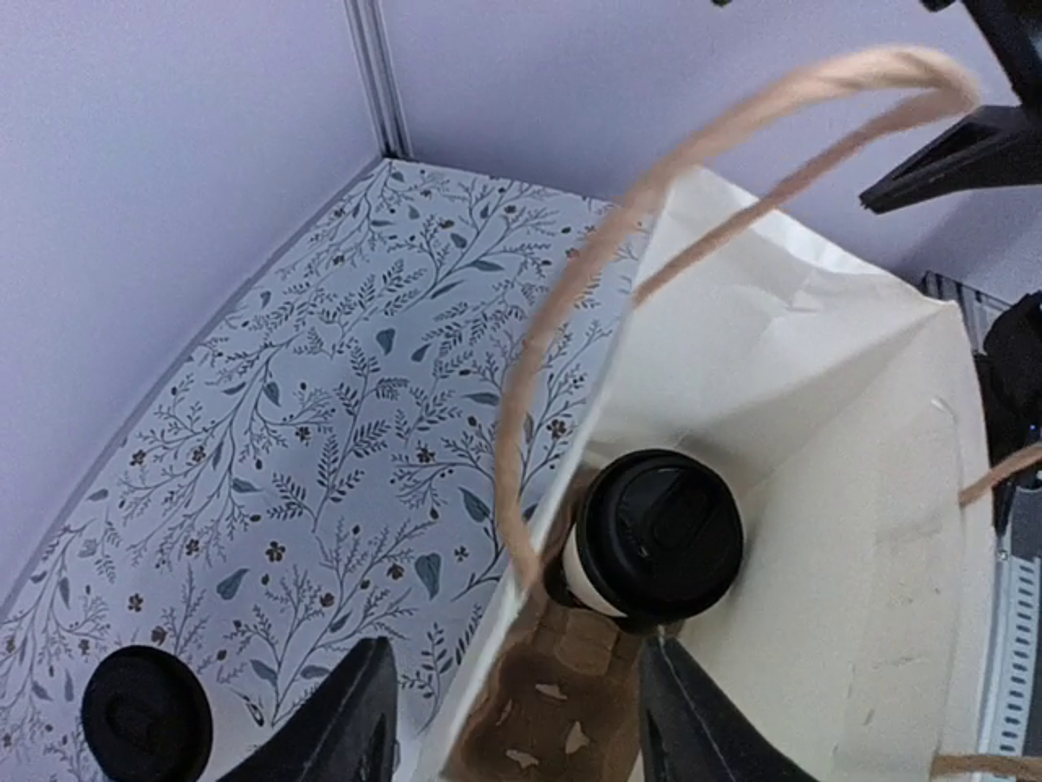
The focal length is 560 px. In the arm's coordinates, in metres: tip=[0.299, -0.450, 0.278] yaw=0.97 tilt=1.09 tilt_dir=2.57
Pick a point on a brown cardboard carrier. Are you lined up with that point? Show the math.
Brown cardboard carrier: pixel (539, 732)
Going straight down, the gripper lands at: (539, 717)
Error right in the picture ≈ 0.000 m
Error up in the picture ≈ -0.010 m
Picture right, in the arm's axes = (cos(yaw), sin(yaw)) = (cos(0.97), sin(0.97)) = (0.565, 0.825)
Picture up, in the arm's axes = (-sin(yaw), cos(yaw)) = (-0.825, 0.565)
Move = error right × picture right + error up × picture up = 0.000 × (0.565, 0.825) + (-0.010) × (-0.825, 0.565) = (0.008, -0.006) m
New position = tip + move = (0.299, -0.450) + (0.008, -0.006) = (0.307, -0.456) m
Distance to move = √(0.008² + (-0.006)²) = 0.010 m
Lined up (within 0.02 m)? 0.010 < 0.02, so yes
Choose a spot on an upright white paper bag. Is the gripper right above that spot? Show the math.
Upright white paper bag: pixel (814, 424)
Going straight down, the gripper lands at: (539, 717)
Error right in the picture ≈ 0.131 m
Error up in the picture ≈ 0.108 m
Picture right, in the arm's axes = (cos(yaw), sin(yaw)) = (cos(0.97), sin(0.97)) = (0.565, 0.825)
Picture up, in the arm's axes = (-sin(yaw), cos(yaw)) = (-0.825, 0.565)
Move = error right × picture right + error up × picture up = 0.131 × (0.565, 0.825) + 0.108 × (-0.825, 0.565) = (-0.015, 0.169) m
New position = tip + move = (0.299, -0.450) + (-0.015, 0.169) = (0.284, -0.281) m
Distance to move = √((-0.015)² + 0.169²) = 0.170 m
Lined up (within 0.02 m)? 0.170 ≥ 0.02, so no
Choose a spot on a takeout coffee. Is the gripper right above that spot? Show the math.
Takeout coffee: pixel (653, 538)
Going straight down, the gripper lands at: (539, 717)
Error right in the picture ≈ 0.055 m
Error up in the picture ≈ 0.074 m
Picture right, in the arm's axes = (cos(yaw), sin(yaw)) = (cos(0.97), sin(0.97)) = (0.565, 0.825)
Picture up, in the arm's axes = (-sin(yaw), cos(yaw)) = (-0.825, 0.565)
Move = error right × picture right + error up × picture up = 0.055 × (0.565, 0.825) + 0.074 × (-0.825, 0.565) = (-0.030, 0.087) m
New position = tip + move = (0.299, -0.450) + (-0.030, 0.087) = (0.269, -0.363) m
Distance to move = √((-0.030)² + 0.087²) = 0.092 m
Lined up (within 0.02 m)? 0.092 ≥ 0.02, so no
